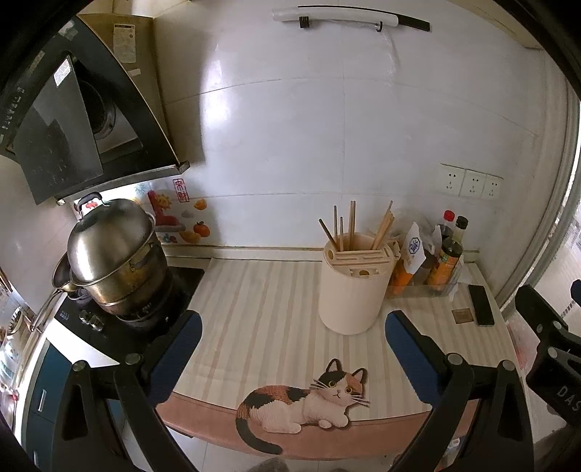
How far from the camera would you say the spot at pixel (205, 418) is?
Its depth is about 13.4 inches.
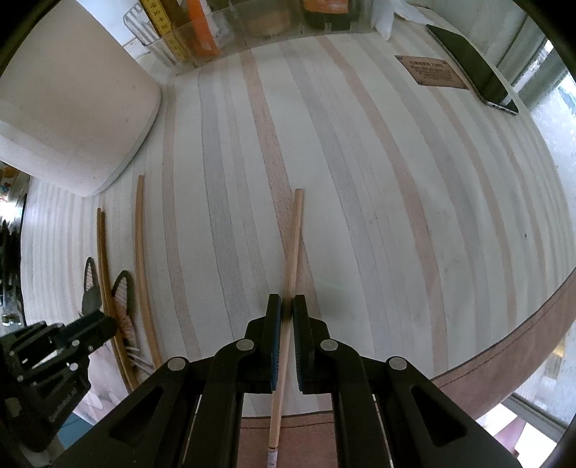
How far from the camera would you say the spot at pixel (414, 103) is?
Its depth is about 5.6 inches.
